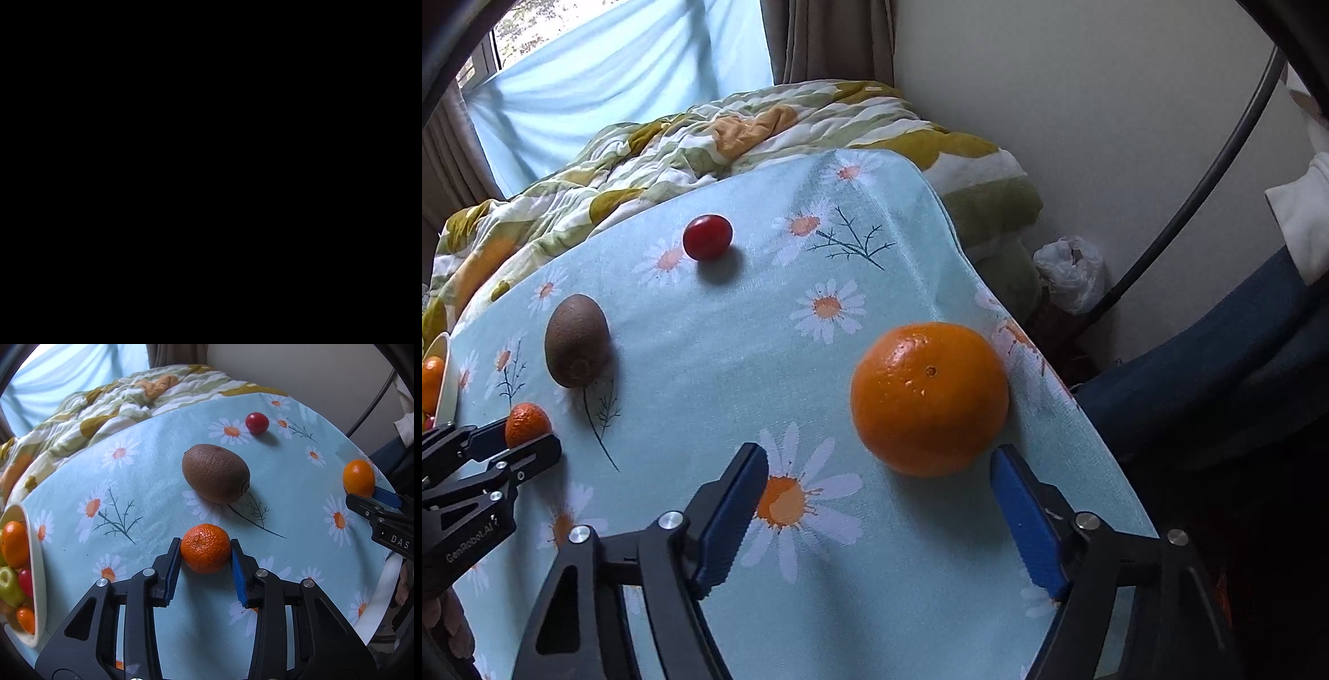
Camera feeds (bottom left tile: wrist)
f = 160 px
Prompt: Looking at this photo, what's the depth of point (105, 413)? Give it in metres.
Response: 0.515 m

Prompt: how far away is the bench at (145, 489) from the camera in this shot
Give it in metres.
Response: 0.151 m

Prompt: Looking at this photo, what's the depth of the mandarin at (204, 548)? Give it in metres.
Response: 0.098 m

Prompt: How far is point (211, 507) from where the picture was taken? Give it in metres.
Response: 0.145 m

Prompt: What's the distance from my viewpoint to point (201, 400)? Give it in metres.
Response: 0.510 m

